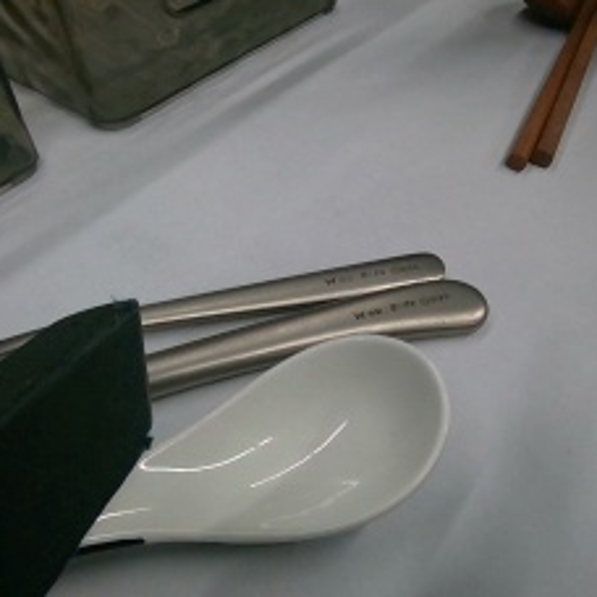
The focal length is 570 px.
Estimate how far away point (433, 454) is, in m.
0.118
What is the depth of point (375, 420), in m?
0.129
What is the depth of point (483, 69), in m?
0.266
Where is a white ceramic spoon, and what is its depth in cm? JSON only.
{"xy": [315, 449], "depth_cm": 12.8}
